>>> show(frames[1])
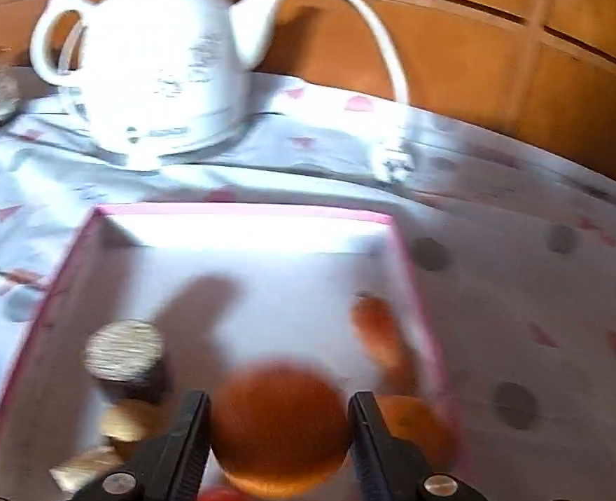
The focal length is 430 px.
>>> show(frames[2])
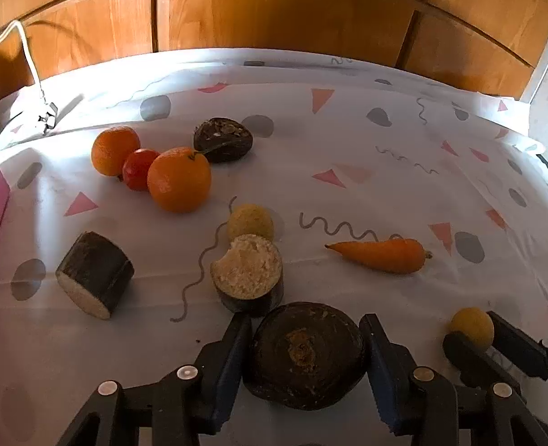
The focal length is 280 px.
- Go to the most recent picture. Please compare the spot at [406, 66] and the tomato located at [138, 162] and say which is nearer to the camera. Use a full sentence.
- The nearer to the camera, of the spot at [406, 66] and the tomato located at [138, 162], is the tomato located at [138, 162].
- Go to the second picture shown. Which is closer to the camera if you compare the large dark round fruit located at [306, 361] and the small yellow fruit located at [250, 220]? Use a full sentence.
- The nearer to the camera, of the large dark round fruit located at [306, 361] and the small yellow fruit located at [250, 220], is the large dark round fruit.
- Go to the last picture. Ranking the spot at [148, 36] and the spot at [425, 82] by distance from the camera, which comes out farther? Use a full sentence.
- Between the spot at [148, 36] and the spot at [425, 82], the greater distance from the camera belongs to the spot at [425, 82].
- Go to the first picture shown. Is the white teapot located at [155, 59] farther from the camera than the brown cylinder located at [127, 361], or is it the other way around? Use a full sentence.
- Between the white teapot located at [155, 59] and the brown cylinder located at [127, 361], the one lying at greater depth is the white teapot.
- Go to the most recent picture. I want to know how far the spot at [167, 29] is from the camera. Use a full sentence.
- In camera coordinates, the spot at [167, 29] has a depth of 301 millimetres.
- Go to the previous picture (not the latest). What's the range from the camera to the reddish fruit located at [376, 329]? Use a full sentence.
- From where the picture was taken, the reddish fruit located at [376, 329] is about 209 millimetres away.
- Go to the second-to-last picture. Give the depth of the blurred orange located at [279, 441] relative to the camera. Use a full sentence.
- The depth at the blurred orange located at [279, 441] is 94 millimetres.
